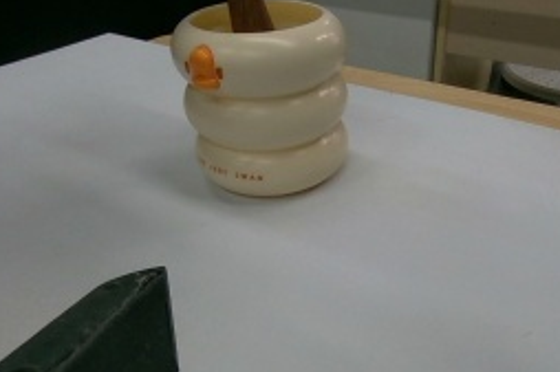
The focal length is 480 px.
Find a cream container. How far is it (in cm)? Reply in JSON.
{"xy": [267, 89], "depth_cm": 26.1}
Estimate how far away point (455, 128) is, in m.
0.387
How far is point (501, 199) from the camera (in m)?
0.309
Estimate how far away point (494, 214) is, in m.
0.295
